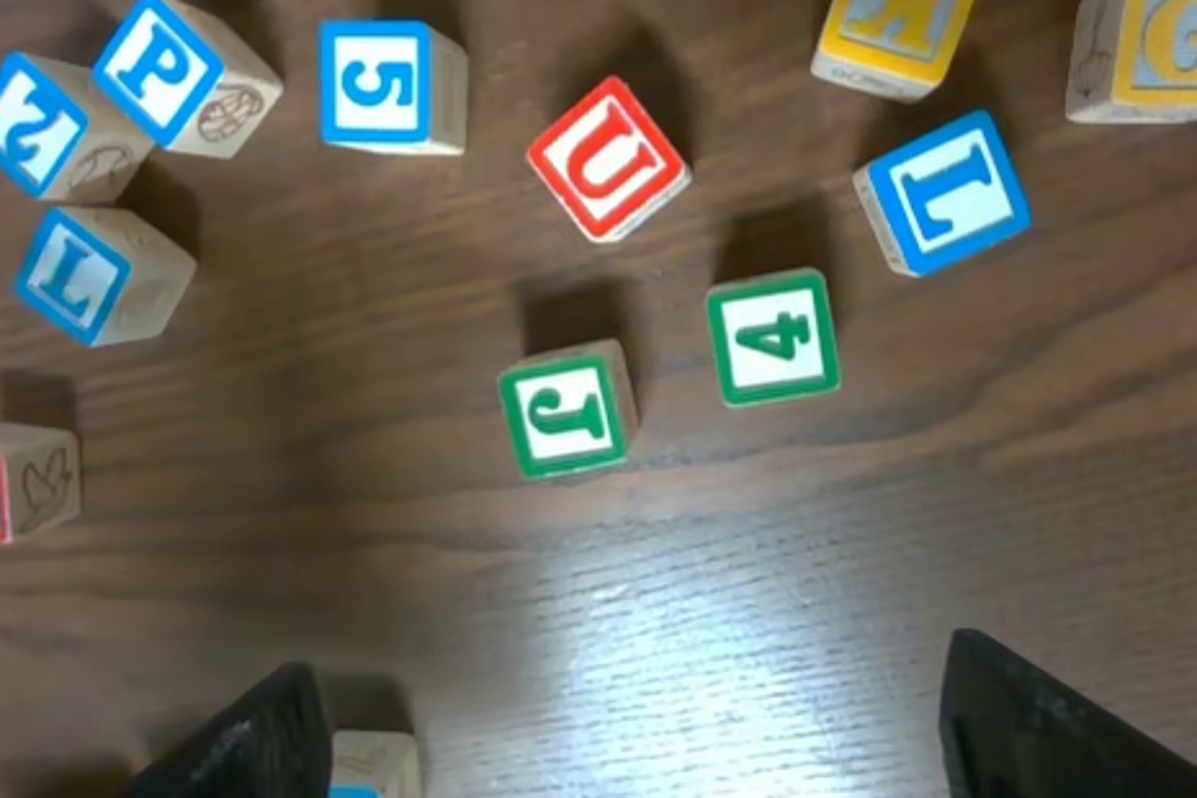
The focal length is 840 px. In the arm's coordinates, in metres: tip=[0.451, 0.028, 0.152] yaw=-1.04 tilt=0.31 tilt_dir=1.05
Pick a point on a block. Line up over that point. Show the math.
Block: pixel (1177, 19)
Going straight down, the gripper lands at: (700, 450)
Gap right in the image ~ 0.105 m
Gap up in the image ~ 0.109 m
Image right, in the arm's axes = (cos(yaw), sin(yaw)) = (cos(-1.04), sin(-1.04)) = (0.506, -0.862)
Image up, in the arm's axes = (-sin(yaw), cos(yaw)) = (0.862, 0.506)
Move = gap right * image right + gap up * image up = 0.105 * (0.506, -0.862) + 0.109 * (0.862, 0.506) = (0.147, -0.035) m
Target = tip + move = (0.451, 0.028) + (0.147, -0.035) = (0.598, -0.007) m
Length of the move = sqrt(0.147**2 + (-0.035)**2) = 0.151 m
Lined up before the move (within 0.02 m)? 0.151 >= 0.02, so no
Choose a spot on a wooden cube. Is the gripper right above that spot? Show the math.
Wooden cube: pixel (6, 469)
Going straight down, the gripper lands at: (700, 450)
Gap right in the image ~ -0.211 m
Gap up in the image ~ -0.008 m
Image right, in the arm's axes = (cos(yaw), sin(yaw)) = (cos(-1.04), sin(-1.04)) = (0.506, -0.862)
Image up, in the arm's axes = (-sin(yaw), cos(yaw)) = (0.862, 0.506)
Move = gap right * image right + gap up * image up = -0.211 * (0.506, -0.862) + (-0.008) * (0.862, 0.506) = (-0.114, 0.178) m
Target = tip + move = (0.451, 0.028) + (-0.114, 0.178) = (0.337, 0.206) m
Length of the move = sqrt((-0.114)**2 + 0.178**2) = 0.211 m
Lined up (within 0.02 m)? 0.211 >= 0.02, so no
